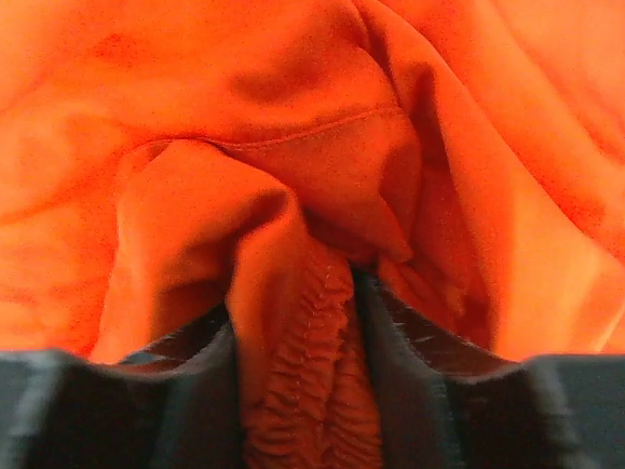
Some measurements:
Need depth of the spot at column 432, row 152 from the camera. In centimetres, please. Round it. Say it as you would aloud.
Twelve centimetres

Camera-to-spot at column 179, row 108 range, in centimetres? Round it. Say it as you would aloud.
Ten centimetres

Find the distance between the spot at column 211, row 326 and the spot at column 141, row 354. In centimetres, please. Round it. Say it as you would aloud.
Two centimetres

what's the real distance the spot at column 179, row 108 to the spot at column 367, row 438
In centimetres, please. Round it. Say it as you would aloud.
Nine centimetres

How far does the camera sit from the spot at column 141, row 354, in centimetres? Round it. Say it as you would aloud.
Eight centimetres

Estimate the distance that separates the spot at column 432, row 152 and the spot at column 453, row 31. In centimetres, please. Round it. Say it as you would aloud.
Four centimetres

